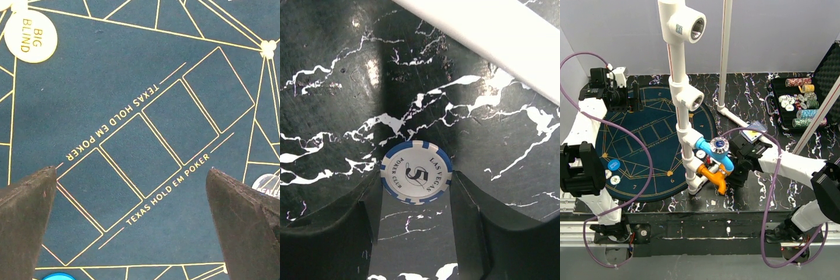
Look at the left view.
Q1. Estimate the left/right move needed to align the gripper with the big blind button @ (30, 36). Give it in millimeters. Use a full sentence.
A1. The TCP must translate sideways to align with the big blind button @ (30, 36), by 102 millimeters to the left.

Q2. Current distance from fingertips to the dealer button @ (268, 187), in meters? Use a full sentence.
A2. The Euclidean distance from the gripper fingertips to the dealer button @ (268, 187) is 0.272 meters.

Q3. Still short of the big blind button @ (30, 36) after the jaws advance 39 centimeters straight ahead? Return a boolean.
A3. false

